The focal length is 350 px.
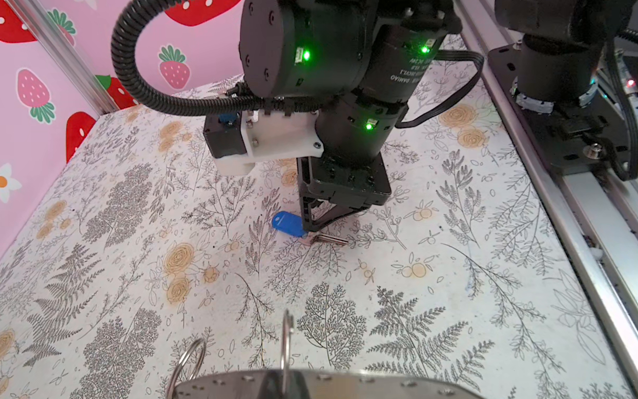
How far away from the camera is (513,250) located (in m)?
0.307

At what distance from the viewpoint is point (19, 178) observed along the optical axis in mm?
571

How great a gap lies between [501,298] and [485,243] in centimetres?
4.7

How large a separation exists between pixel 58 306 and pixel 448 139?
0.494 meters

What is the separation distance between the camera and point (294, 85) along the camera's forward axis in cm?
18.8

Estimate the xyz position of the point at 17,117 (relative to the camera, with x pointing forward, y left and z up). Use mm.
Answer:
(582, 546, 139)

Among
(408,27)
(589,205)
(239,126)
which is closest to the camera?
(408,27)

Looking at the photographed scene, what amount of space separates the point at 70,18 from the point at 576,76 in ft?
2.656

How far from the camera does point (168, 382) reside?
1.018 ft

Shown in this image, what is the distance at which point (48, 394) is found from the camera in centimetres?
33.4

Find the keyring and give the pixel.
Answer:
[288,224]

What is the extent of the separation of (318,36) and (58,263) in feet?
1.570

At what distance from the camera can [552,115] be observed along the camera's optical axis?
0.369 m

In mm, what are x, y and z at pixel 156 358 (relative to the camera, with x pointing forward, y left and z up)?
(328, 156, -142)

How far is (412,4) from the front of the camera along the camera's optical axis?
0.686 ft

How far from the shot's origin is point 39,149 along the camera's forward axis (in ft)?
2.007

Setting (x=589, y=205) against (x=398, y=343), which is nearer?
(x=398, y=343)

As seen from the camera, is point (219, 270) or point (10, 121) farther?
point (10, 121)
